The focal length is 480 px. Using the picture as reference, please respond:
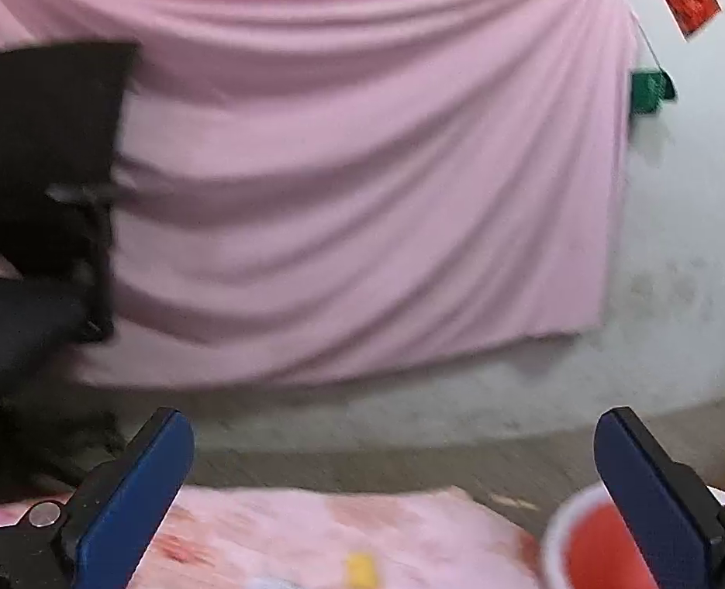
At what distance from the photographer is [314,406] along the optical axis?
119.7cm

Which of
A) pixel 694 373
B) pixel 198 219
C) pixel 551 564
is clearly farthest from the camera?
pixel 694 373

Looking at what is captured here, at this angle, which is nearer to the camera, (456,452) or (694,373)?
(456,452)

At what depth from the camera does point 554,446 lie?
1.35 meters

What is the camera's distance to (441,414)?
1293mm

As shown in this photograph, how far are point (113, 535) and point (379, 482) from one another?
1164mm

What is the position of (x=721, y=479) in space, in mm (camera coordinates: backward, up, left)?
(-1133, -616, -1146)

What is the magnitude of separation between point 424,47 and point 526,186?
1.355 feet

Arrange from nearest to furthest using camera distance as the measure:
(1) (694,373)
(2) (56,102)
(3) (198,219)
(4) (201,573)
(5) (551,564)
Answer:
(4) (201,573), (5) (551,564), (2) (56,102), (3) (198,219), (1) (694,373)

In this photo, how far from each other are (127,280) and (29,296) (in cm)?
27.5

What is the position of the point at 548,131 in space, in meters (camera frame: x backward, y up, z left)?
(-1.071, 0.404, -0.459)

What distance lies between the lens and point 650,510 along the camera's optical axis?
0.07 meters

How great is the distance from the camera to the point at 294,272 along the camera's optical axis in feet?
3.39

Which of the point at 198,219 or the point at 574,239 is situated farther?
the point at 574,239

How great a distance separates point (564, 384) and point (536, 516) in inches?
18.78

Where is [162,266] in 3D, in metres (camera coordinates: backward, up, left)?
(-0.953, 0.057, 0.426)

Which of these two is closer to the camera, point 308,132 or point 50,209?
point 50,209

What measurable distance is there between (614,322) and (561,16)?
929mm

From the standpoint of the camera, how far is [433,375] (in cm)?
125.0

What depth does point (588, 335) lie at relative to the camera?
134.3 cm

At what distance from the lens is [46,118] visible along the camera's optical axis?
73.3cm

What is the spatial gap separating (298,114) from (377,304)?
45.5 cm

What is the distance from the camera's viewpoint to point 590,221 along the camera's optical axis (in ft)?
3.74
